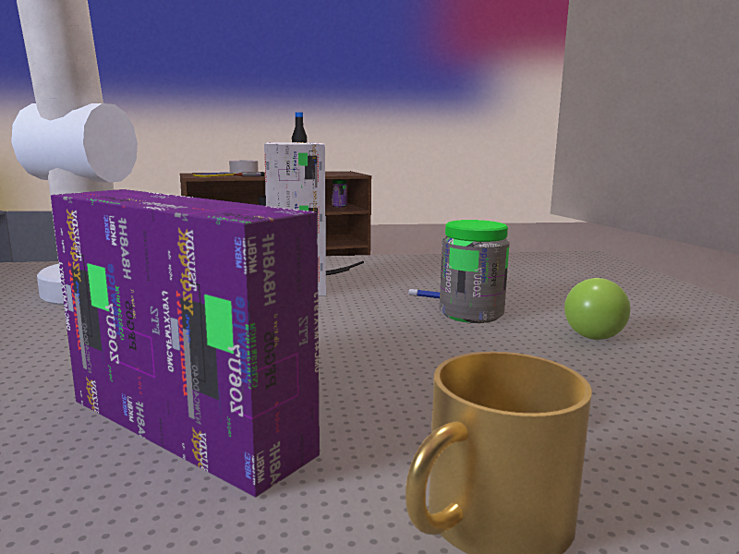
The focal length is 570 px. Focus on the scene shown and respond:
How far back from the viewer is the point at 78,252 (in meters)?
0.42

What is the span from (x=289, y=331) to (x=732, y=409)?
1.228 ft

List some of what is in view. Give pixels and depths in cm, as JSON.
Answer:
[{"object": "ball", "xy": [597, 308], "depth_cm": 59.3}, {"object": "box", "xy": [196, 326], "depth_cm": 35.1}, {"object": "jar", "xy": [474, 270], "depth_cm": 65.5}, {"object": "mug", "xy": [502, 454], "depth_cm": 28.4}]

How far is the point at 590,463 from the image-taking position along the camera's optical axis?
39.1 cm

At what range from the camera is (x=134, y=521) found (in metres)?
0.33

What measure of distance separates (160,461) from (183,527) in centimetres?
7.6

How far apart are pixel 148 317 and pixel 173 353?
0.103 feet

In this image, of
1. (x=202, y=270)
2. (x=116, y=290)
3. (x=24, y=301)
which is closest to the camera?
(x=202, y=270)

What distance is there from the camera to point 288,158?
72.9 cm

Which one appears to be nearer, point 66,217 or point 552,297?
point 66,217

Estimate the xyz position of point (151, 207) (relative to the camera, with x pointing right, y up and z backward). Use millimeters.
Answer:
(-139, 44, -365)

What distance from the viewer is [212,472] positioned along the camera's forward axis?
371 millimetres

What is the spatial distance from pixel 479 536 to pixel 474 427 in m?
0.06

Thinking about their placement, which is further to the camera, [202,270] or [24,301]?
[24,301]

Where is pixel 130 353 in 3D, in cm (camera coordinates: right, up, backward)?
(-16.7, -5.3, -40.3)

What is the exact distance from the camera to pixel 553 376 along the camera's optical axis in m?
0.34

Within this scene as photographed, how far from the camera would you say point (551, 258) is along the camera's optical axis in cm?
103.0

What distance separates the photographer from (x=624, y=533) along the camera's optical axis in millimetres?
323
